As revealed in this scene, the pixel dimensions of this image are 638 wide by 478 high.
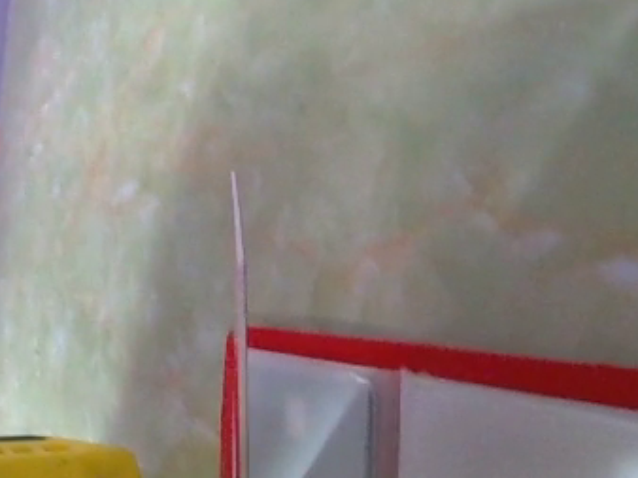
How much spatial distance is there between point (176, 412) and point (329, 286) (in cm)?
9.6

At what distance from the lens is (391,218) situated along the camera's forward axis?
0.571 ft

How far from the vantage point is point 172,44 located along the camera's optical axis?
11.27 inches

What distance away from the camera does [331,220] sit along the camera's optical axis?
0.630ft

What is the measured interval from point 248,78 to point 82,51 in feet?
0.627

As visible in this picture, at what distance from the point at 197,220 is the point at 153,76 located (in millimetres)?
80

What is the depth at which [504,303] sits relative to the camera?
14.5cm

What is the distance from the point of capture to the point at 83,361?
1.111 feet

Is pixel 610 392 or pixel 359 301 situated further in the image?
pixel 359 301

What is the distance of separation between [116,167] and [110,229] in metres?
0.028

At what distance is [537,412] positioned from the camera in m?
0.131

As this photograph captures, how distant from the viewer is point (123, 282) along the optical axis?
0.306m

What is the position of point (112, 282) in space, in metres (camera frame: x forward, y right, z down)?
(0.317, -0.091, 0.019)

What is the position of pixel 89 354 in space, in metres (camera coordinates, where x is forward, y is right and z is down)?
(0.332, -0.107, 0.054)

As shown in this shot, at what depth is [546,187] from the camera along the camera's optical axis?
0.141 m

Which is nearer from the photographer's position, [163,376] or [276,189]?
[276,189]

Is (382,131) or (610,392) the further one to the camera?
(382,131)

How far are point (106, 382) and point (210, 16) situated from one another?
0.522 feet

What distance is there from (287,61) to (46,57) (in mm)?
288

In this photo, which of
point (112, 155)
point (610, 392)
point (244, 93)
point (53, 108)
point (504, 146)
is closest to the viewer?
point (610, 392)

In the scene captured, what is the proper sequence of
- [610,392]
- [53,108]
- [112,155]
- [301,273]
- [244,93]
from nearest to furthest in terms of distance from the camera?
[610,392]
[301,273]
[244,93]
[112,155]
[53,108]

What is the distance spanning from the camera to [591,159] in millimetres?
134

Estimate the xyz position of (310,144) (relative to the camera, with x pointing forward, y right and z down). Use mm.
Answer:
(204, -3, -26)
